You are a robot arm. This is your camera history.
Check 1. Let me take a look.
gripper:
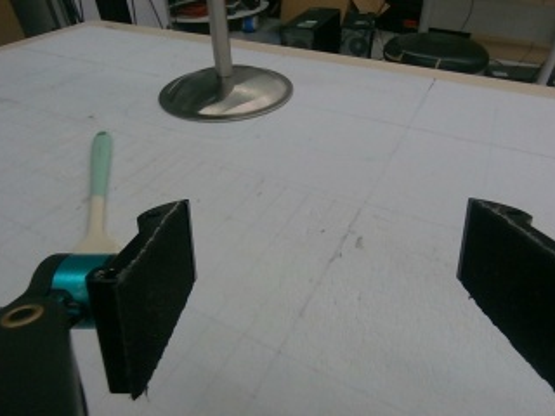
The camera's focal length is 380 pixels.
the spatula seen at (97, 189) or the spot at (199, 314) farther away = spatula seen at (97, 189)
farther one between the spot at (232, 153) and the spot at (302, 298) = spot at (232, 153)
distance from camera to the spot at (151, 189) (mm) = 285
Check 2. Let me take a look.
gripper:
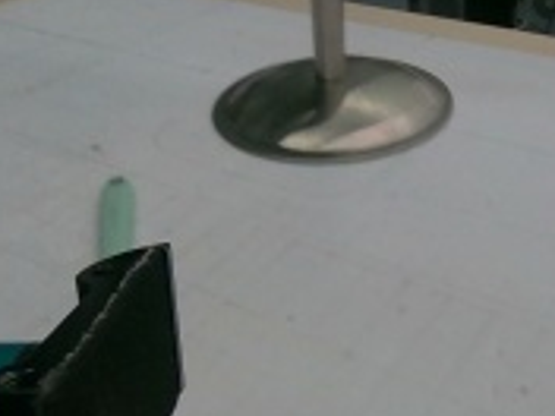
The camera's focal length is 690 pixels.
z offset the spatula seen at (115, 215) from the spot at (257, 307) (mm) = 60
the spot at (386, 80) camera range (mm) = 426
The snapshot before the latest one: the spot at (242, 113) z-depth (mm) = 369
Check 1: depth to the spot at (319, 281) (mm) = 212
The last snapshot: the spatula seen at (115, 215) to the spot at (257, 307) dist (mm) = 98
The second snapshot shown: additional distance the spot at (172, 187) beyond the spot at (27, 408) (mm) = 299
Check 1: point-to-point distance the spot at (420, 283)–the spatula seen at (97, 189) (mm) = 235
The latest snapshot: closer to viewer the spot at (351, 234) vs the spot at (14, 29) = spot at (351, 234)
